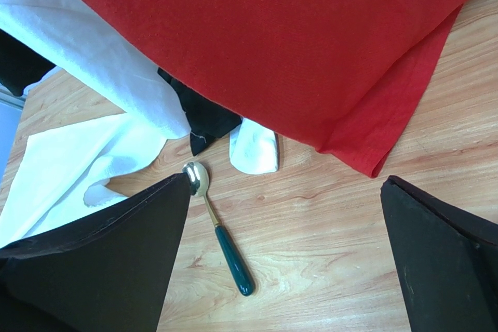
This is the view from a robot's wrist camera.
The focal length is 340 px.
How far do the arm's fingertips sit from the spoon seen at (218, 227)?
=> 258 millimetres
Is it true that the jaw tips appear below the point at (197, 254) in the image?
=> no
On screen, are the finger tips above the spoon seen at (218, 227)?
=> yes
